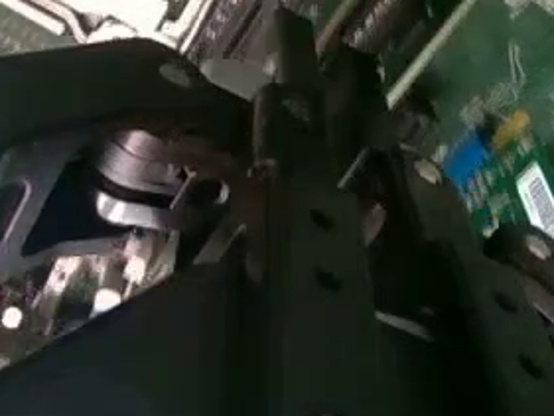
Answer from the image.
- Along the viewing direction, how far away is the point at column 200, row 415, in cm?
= 7.3
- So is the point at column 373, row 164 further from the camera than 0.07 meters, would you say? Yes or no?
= Yes
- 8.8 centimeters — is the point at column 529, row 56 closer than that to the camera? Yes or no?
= No
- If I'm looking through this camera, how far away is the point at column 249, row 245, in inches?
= 3.8
